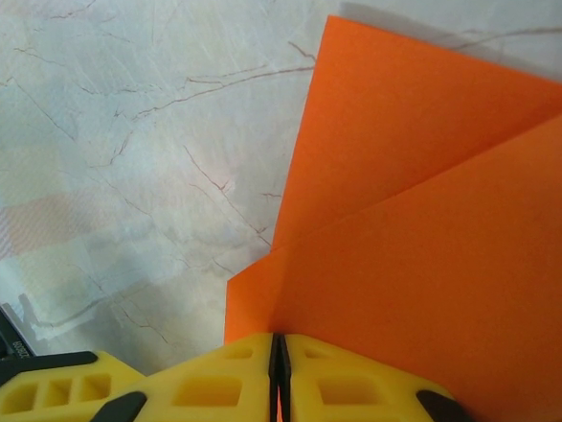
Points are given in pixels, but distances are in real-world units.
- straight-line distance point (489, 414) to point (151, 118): 0.101 m.
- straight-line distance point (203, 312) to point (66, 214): 0.098 m.
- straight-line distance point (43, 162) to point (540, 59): 0.190 m.
